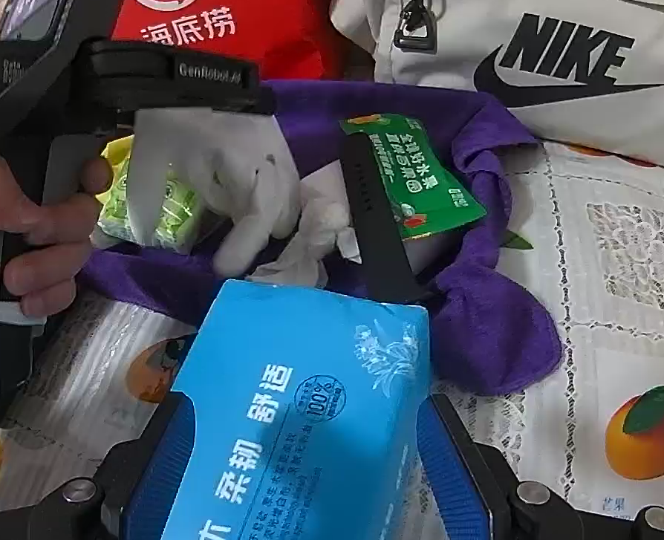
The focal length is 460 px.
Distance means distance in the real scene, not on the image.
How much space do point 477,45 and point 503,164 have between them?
0.279ft

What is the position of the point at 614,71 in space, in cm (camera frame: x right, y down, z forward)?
(19.3, -13.5, 24.7)

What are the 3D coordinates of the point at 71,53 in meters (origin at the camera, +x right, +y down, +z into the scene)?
(-0.085, -0.073, 0.122)

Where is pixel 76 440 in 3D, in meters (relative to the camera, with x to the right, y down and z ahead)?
(-0.139, 0.093, 0.210)

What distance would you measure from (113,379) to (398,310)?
16.9cm

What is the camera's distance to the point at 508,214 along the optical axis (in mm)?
245

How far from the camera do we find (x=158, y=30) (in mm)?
355

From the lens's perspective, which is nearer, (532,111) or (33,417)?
(33,417)

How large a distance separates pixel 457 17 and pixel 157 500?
0.317 m

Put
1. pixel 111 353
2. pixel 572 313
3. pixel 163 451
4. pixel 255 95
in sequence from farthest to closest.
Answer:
pixel 111 353 → pixel 572 313 → pixel 255 95 → pixel 163 451

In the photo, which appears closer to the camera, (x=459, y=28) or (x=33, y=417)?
(x=33, y=417)

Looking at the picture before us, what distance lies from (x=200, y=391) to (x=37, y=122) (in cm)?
11.2

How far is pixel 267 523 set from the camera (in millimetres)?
119

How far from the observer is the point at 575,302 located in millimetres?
218

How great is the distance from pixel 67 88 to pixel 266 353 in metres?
0.116

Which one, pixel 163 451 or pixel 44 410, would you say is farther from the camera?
pixel 44 410

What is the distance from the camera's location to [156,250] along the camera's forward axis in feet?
0.918

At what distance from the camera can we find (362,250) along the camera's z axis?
21.1cm

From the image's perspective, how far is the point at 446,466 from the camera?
3.71 inches

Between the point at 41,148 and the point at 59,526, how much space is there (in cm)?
13.5

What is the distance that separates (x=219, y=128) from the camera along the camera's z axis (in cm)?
20.6

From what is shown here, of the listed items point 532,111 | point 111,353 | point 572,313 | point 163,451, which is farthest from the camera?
point 532,111

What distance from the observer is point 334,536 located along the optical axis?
0.116m
